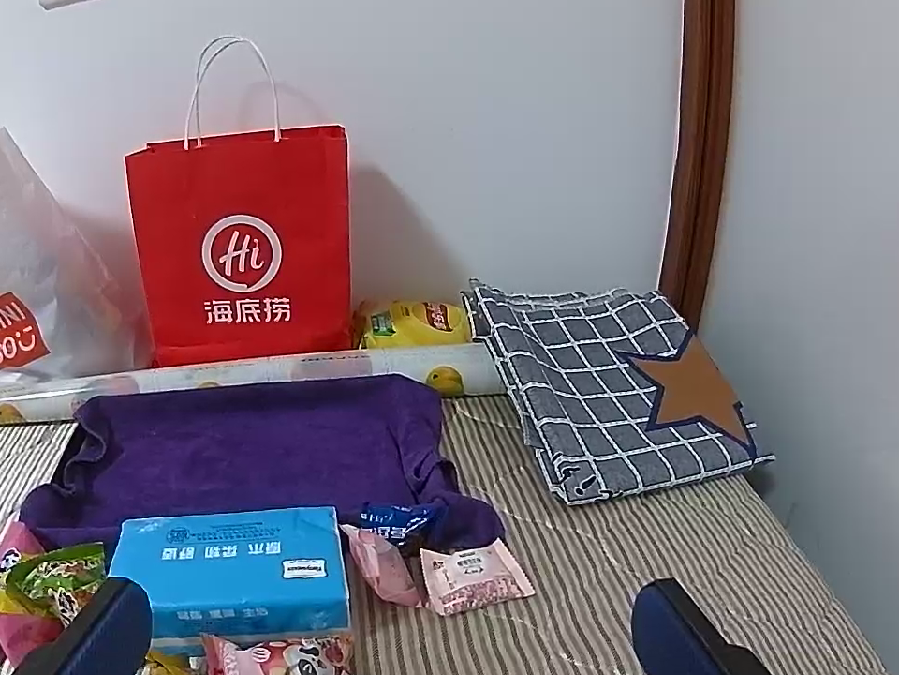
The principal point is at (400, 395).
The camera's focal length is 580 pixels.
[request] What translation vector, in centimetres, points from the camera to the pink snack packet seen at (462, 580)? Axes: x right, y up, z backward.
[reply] (4.8, -11.3, -39.1)
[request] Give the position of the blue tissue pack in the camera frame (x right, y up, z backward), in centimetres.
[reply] (-9.1, -9.7, -33.6)
